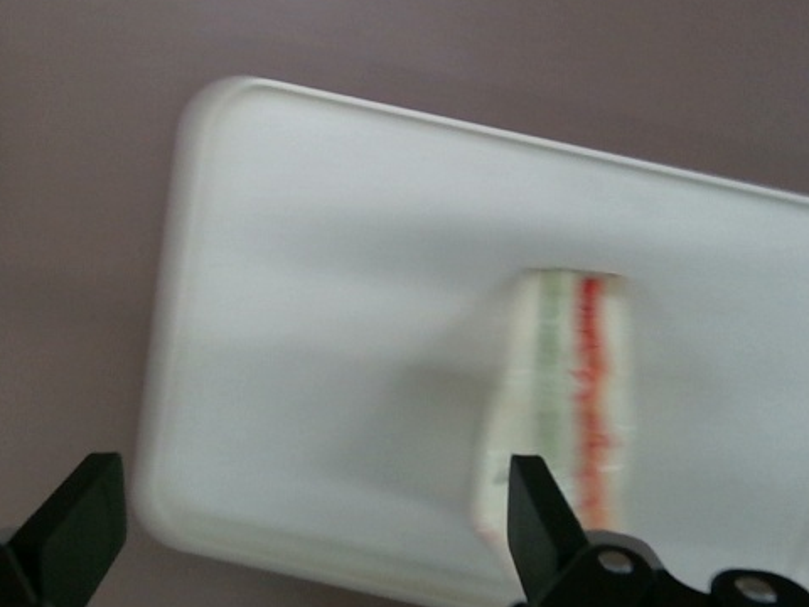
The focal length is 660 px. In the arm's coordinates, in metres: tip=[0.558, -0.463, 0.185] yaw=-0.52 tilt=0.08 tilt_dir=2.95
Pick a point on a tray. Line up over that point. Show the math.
Tray: pixel (317, 279)
Spot straight below the gripper: (373, 284)
Gap right in the picture ≈ -0.029 m
Gap up in the picture ≈ 0.003 m
Picture right, in the arm's axes = (cos(yaw), sin(yaw)) = (cos(-0.52), sin(-0.52)) = (0.868, -0.497)
Picture up, in the arm's axes = (-sin(yaw), cos(yaw)) = (0.497, 0.868)
Move = gap right · picture right + gap up · picture up = -0.029 · (0.868, -0.497) + 0.003 · (0.497, 0.868) = (-0.024, 0.017) m
Target = tip + move = (0.558, -0.463) + (-0.024, 0.017) = (0.534, -0.446) m
Length of the move = √((-0.024)² + 0.017²) = 0.029 m
Lined up before moving (within 0.02 m)? 0.029 ≥ 0.02, so no
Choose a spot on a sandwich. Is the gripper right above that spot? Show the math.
Sandwich: pixel (577, 380)
Spot straight below the gripper: (373, 284)
Gap right in the picture ≈ 0.103 m
Gap up in the picture ≈ -0.040 m
Picture right, in the arm's axes = (cos(yaw), sin(yaw)) = (cos(-0.52), sin(-0.52)) = (0.868, -0.497)
Picture up, in the arm's axes = (-sin(yaw), cos(yaw)) = (0.497, 0.868)
Move = gap right · picture right + gap up · picture up = 0.103 · (0.868, -0.497) + (-0.040) · (0.497, 0.868) = (0.070, -0.086) m
Target = tip + move = (0.558, -0.463) + (0.070, -0.086) = (0.628, -0.549) m
Length of the move = √(0.070² + (-0.086)²) = 0.111 m
Lined up (within 0.02 m)? 0.111 ≥ 0.02, so no
